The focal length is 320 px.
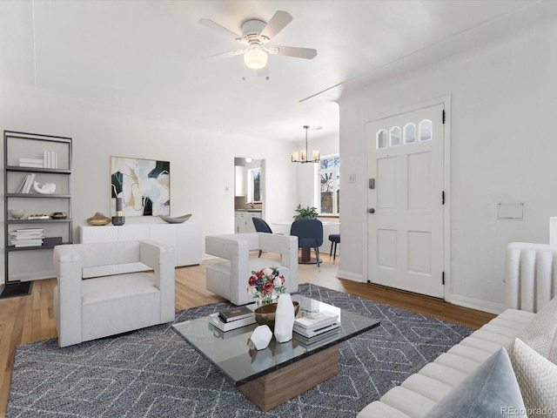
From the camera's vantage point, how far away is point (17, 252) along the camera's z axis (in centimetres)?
439

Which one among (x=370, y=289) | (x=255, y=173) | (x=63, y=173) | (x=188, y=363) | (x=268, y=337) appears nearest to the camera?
(x=268, y=337)

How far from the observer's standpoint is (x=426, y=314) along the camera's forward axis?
3025 mm

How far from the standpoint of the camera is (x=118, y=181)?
5281 millimetres

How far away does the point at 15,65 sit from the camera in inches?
139

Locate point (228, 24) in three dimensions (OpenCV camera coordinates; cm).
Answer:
(-43, -158, 273)

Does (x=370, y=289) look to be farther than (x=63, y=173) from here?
No

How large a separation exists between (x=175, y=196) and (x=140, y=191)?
2.04 ft

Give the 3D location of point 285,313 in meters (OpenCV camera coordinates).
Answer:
(0.04, 0.56, 1.69)

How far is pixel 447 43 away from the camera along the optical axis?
305 centimetres

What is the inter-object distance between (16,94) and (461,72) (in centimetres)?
558

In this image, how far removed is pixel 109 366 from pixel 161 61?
2.94m

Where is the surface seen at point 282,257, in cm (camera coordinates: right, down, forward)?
(5, 56, 369)

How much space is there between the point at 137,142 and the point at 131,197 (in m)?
0.95

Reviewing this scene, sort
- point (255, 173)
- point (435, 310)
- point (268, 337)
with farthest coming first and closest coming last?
point (255, 173) → point (435, 310) → point (268, 337)

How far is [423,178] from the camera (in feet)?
12.1

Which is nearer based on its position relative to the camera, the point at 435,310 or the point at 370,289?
the point at 435,310

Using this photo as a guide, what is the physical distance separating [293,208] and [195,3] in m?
5.72

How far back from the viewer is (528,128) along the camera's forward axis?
2877 millimetres

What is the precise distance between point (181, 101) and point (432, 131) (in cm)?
345

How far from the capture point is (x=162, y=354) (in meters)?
2.22

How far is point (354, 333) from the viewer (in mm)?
1822

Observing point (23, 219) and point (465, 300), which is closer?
point (465, 300)
